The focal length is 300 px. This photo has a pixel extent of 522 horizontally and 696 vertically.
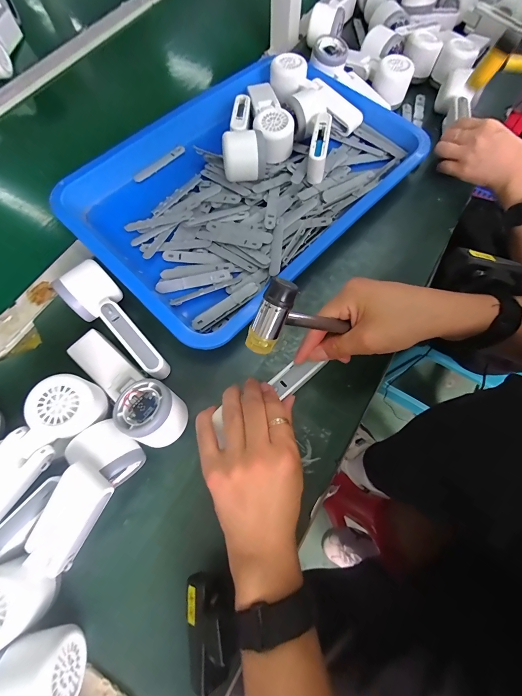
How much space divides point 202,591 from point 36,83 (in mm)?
870

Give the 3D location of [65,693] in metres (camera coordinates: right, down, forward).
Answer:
(-0.154, 0.273, 0.238)

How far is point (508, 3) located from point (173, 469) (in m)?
0.963

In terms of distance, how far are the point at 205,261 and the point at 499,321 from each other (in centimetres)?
33.1

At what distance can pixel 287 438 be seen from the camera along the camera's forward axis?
0.807 ft

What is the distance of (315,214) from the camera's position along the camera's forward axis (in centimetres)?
40.9

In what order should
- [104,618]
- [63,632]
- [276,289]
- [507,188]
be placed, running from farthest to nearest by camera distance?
[507,188] > [104,618] > [63,632] > [276,289]

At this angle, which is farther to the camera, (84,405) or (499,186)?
(499,186)

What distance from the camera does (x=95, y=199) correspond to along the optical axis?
1.416 feet

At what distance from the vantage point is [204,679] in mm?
226

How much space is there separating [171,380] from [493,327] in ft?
1.088

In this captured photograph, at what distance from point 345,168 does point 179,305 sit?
32.6cm

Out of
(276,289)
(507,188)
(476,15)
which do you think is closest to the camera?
(276,289)

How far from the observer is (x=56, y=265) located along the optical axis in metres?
0.404

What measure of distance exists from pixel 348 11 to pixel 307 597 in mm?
1121

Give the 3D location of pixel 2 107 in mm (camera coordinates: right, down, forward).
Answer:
(-484, -450, 564)

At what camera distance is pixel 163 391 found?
294 mm

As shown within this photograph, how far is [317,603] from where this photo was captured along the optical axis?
0.512 meters

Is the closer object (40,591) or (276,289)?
(276,289)

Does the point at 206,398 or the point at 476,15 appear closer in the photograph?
the point at 206,398

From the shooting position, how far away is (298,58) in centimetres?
47.7

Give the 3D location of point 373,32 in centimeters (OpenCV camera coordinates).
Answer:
(19.1, -53.7, 51.4)

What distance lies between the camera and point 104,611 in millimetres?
293
